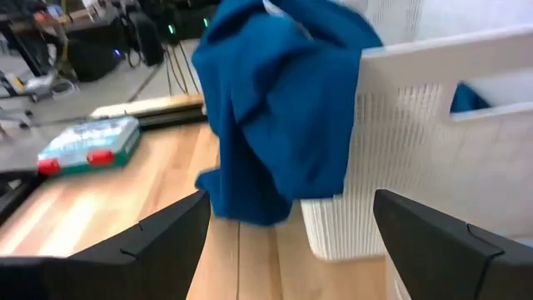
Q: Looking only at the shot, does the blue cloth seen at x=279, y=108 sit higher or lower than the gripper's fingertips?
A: Higher.
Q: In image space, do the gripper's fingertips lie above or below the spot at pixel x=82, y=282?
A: Above.
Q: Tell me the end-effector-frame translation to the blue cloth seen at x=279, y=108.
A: Left 0.5 cm, up 2.7 cm, forward 5.1 cm.
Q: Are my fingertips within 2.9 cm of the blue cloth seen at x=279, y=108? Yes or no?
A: No.
